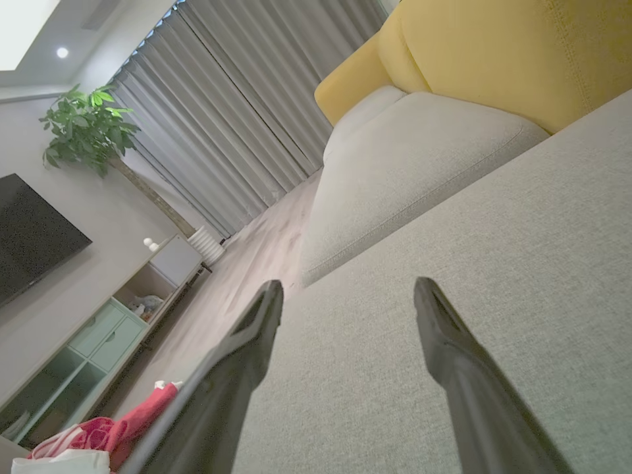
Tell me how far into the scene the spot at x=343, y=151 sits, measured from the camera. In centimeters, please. The camera is separated from the spot at x=343, y=151 by 133.9 cm.
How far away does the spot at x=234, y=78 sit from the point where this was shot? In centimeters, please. From the viewpoint of this photo, the spot at x=234, y=78 is 359.5 cm away.
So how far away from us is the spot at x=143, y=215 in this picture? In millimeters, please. From the viewpoint of this photo, the spot at x=143, y=215 is 3471 mm away.
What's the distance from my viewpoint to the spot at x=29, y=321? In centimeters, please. The camera is separated from the spot at x=29, y=321 by 218.1 cm.
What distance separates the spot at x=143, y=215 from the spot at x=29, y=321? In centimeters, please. The straight-line distance between the spot at x=143, y=215 and the spot at x=29, y=321 is 150.5 cm.
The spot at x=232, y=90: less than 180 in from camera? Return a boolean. true
